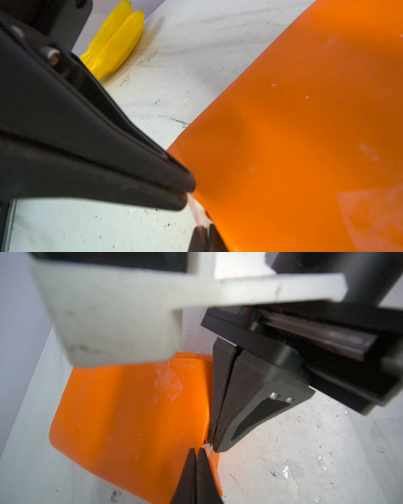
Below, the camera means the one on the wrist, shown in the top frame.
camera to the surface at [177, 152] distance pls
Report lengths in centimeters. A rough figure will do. It's about 12 cm away.
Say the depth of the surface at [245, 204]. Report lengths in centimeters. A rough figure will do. Maybe 9 cm.
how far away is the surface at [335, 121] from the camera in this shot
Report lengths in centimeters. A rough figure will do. The surface at [335, 121] sits about 9 cm away.
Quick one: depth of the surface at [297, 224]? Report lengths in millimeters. Estimated at 74 mm.
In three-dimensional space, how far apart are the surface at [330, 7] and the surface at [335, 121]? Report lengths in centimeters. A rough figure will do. Roughly 8 cm.
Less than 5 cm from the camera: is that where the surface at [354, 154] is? no
